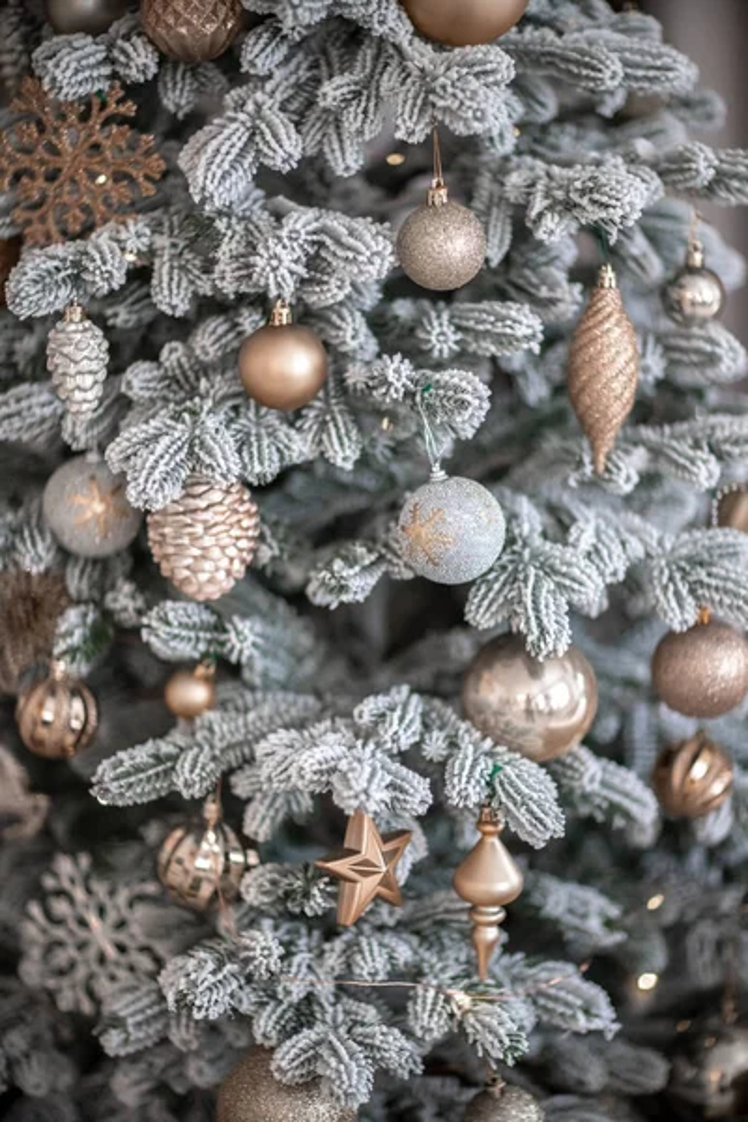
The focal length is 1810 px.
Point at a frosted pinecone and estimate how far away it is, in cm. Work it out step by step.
Location: (204, 537)
Endpoints: (182, 591), (232, 483)
Span in pixels = sqrt((232 - 182)^2 + (591 - 483)^2) = 119 px
Real span ≈ 7.2 cm
Distance from the camera = focal length * real span / span in pixels = 1810 * 7.2 / 119 = 109.5 cm
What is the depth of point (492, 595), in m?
1.043
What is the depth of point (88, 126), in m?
1.061
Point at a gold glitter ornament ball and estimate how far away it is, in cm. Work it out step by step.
Location: (273, 1096)
Endpoints: (221, 1085), (356, 1113)
Span in pixels = sqrt((356 - 221)^2 + (1113 - 1085)^2) = 138 px
Real span ≈ 8.0 cm
Distance from the camera = focal length * real span / span in pixels = 1810 * 8.0 / 138 = 104.9 cm
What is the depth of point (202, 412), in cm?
104.6
